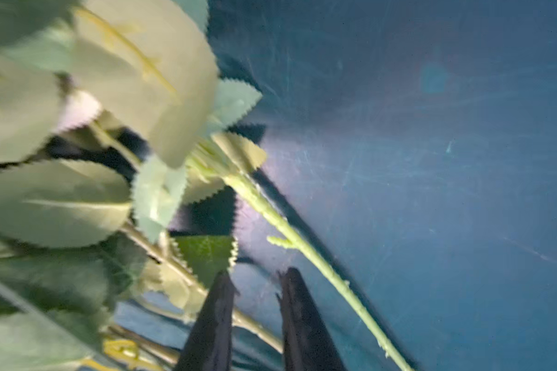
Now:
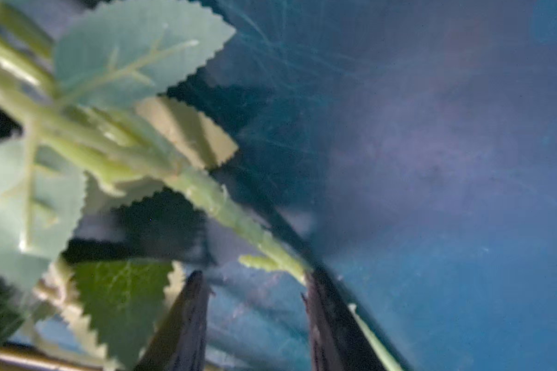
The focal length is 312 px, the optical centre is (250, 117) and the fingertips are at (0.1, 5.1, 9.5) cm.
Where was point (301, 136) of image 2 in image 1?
[300, 152]
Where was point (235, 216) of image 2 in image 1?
[264, 206]
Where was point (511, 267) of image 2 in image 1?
[452, 245]
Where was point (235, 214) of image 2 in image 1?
[264, 204]
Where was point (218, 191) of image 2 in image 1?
[254, 188]
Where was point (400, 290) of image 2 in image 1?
[378, 267]
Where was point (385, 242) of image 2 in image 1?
[362, 228]
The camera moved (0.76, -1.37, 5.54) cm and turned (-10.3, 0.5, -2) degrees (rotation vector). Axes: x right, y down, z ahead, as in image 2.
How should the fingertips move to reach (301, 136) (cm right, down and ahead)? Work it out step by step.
Same point in image 1: (300, 152)
Lens distortion: small
With the camera's turn undone = (300, 152) rotated by (10.3, -0.5, 2) degrees = (297, 97)
Shift in y = 97 − 136 = -39 px
Pixels from centre = 97 − 117 = -20 px
Depth = (focal length × move down − pixels from centre × move ahead) ÷ shift = (312 × (-1.37) − (-20) × 5.54) ÷ (-39) = (-427.44 − (-110.8)) ÷ (-39) = -316.64 ÷ (-39) = 8.1 cm
Right of the camera = (x − centre x) × depth ÷ focal length = (301 − 250) × 8.1 ÷ 312 = 1.3 cm
Down from the camera = (y − centre y) × depth ÷ focal length = (136 − 117) × 8.1 ÷ 312 = 0.5 cm
Offset = (right, down, depth) − fingertips = (1.3, 0.5, 8.1) − (0.1, 5.1, 9.5) = (1.2, -4.6, -1.4) cm
Between the fingers? no
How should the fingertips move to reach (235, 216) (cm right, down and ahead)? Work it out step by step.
Same point in image 1: (264, 206)
Lens distortion: small
With the camera's turn undone = (264, 206) rotated by (10.3, -0.5, 2) degrees = (259, 148)
Shift in y = 148 − 216 = -68 px
Pixels from centre = 148 − 117 = 31 px
Depth = (focal length × move down − pixels from centre × move ahead) ÷ shift = (312 × (-1.37) − 31 × 5.54) ÷ (-68) = (-427.44 − 171.74) ÷ (-68) = -599.18 ÷ (-68) = 8.8 cm
Right of the camera ≈ -0.4 cm
Down from the camera ≈ 2.6 cm
Offset = (right, down, depth) − fingertips = (-0.4, 2.6, 8.8) − (0.1, 5.1, 9.5) = (-0.5, -2.5, -0.7) cm
Between the fingers? no
